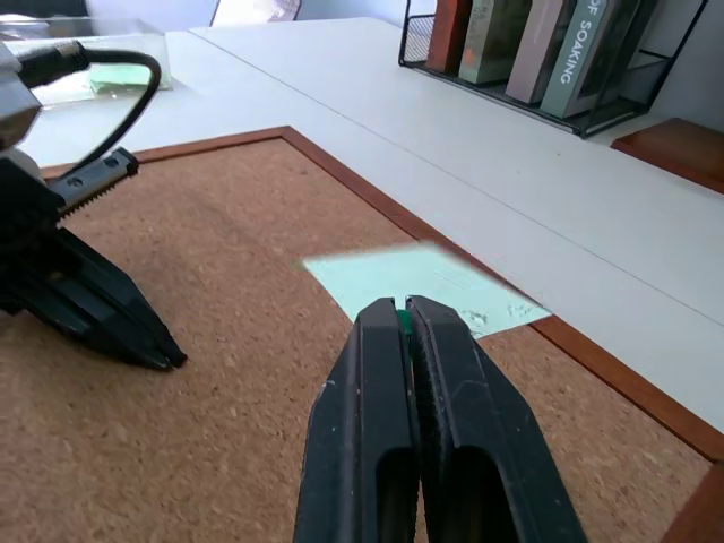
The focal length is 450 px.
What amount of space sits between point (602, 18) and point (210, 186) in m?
0.45

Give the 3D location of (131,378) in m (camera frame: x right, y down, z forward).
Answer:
(-0.093, 0.045, 0.186)

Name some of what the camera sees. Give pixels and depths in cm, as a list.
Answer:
- note (424, 277): 25.9 cm

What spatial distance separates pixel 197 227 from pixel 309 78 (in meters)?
0.37

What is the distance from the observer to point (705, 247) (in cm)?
33.9

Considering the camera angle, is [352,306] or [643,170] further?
[643,170]

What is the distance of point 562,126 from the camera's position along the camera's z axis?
0.51m

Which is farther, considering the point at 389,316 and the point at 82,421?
the point at 82,421

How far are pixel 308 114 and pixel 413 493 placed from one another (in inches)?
18.08

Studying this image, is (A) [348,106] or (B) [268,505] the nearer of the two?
(B) [268,505]

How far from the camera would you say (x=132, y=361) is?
0.625 feet

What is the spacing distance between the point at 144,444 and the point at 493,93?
560 millimetres

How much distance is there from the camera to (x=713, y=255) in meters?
0.33

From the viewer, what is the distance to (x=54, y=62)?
183 millimetres

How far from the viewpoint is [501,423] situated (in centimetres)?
6.2

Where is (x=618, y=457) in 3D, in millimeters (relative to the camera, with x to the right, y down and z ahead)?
(107, 76, 180)

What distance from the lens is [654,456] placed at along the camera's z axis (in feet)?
0.60

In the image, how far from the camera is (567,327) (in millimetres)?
235
